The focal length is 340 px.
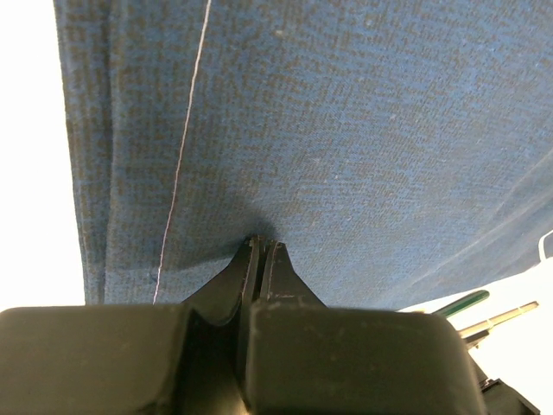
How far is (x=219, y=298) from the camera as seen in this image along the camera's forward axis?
0.083 metres

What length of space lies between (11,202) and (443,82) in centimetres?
14.7

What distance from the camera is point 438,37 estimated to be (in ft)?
0.364

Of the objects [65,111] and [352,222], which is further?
[352,222]

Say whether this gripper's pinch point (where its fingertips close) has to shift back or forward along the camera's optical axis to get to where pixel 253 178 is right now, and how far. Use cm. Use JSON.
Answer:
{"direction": "back", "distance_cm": 2.9}

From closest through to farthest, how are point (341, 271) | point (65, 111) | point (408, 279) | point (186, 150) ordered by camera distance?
point (65, 111)
point (186, 150)
point (341, 271)
point (408, 279)

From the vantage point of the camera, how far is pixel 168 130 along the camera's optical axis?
94 millimetres

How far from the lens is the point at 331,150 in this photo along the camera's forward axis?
12.7 cm

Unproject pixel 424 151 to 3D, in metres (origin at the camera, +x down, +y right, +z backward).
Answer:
(-0.027, 0.067, -0.152)

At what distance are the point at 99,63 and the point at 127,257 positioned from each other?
0.225ft

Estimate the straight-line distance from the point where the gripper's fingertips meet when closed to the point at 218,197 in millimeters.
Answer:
40

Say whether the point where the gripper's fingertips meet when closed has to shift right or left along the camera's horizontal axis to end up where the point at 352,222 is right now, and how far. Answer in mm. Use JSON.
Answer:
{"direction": "right", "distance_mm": 44}

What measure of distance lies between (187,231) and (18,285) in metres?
0.058

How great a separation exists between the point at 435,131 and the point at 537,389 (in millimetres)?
910

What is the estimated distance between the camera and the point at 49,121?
0.265 ft

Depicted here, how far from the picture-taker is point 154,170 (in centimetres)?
10.1

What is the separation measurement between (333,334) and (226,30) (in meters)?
0.077

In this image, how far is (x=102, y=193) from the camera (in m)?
0.100

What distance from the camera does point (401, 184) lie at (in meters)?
0.162

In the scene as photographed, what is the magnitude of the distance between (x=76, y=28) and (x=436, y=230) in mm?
214

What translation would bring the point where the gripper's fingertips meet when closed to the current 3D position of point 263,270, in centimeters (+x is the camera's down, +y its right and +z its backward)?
(0.2, 0.2, 4.2)

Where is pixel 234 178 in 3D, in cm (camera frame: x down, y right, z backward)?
(-1.1, -1.4, -11.7)

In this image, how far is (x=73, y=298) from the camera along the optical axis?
0.127 meters

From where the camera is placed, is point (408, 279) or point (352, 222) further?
point (408, 279)

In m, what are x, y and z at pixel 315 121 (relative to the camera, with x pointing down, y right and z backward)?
(-0.030, 0.013, -0.114)

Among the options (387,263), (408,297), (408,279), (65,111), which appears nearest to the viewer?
(65,111)

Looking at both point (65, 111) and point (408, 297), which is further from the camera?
point (408, 297)
